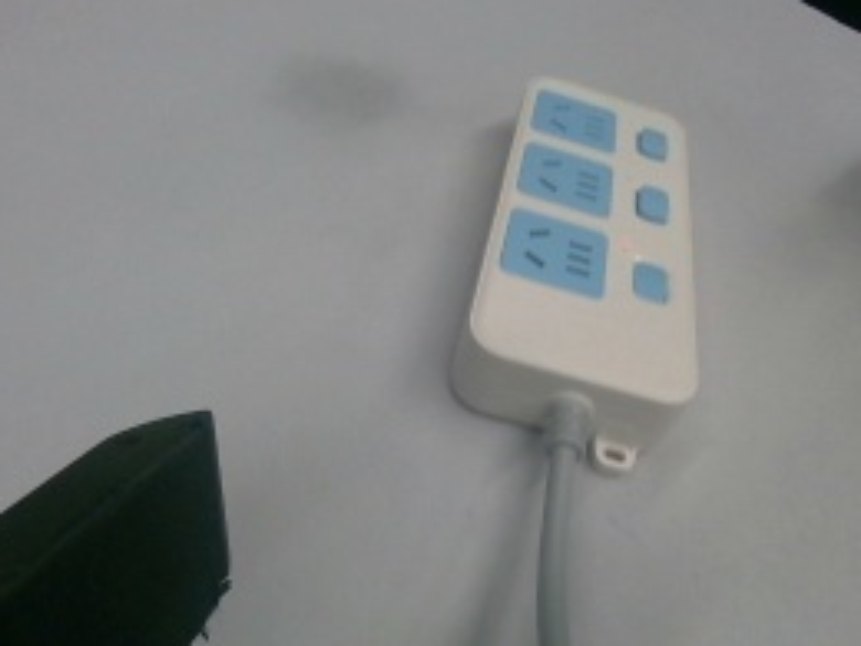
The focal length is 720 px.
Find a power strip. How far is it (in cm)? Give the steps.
Pixel: (577, 329)
Edge pixels: (487, 250), (695, 306)
Apparent span = √((695 - 487)² + (306 - 250)²) = 215 px
True span ≈ 7.0 cm
Depth = focal length × true span / apparent span = 720 × 7.0 / 215 = 23.4 cm
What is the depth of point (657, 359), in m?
0.214
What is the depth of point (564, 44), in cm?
39.2
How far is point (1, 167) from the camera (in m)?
0.243
